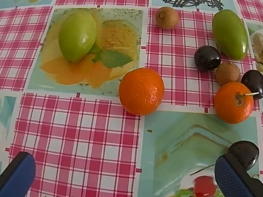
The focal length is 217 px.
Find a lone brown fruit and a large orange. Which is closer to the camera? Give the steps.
Lone brown fruit: at (167, 17), depth: about 20.9 cm
Large orange: at (141, 91), depth: about 16.6 cm
Comparison: 16.6 < 20.9
Closer to the camera: large orange
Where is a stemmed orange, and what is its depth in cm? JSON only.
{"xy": [233, 102], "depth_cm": 16.0}
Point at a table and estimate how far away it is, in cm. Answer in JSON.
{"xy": [81, 145], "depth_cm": 18.2}
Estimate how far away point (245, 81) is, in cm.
17.9
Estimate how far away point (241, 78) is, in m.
0.188
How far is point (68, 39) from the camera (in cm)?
19.6
